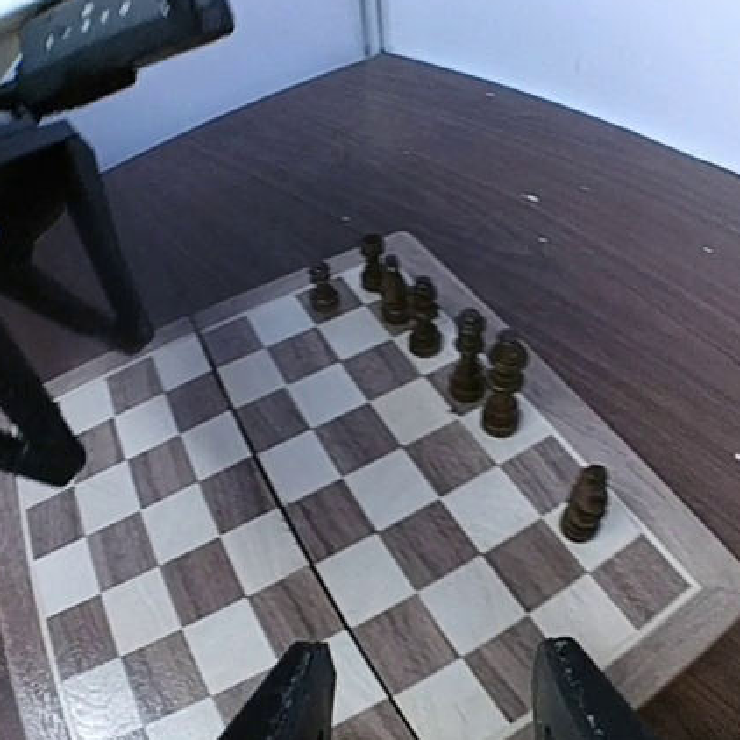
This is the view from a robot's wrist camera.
<question>if the hand moves 20 cm straight ahead, does it still fall short of the dark pawn at column 588, row 500
[a] Yes
[b] No</question>
<answer>b</answer>
<question>How big is the sideways gap from the hand to the board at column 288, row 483, and which way?
[a] left 6 cm
[b] right 6 cm</question>
<answer>a</answer>
<question>Is the dark pawn at column 588, row 500 to the gripper's left or to its right?
[a] left
[b] right</question>
<answer>b</answer>
<question>How far must the end effector move forward until its tips are level with the board?
[a] 8 cm
[b] 14 cm</question>
<answer>b</answer>
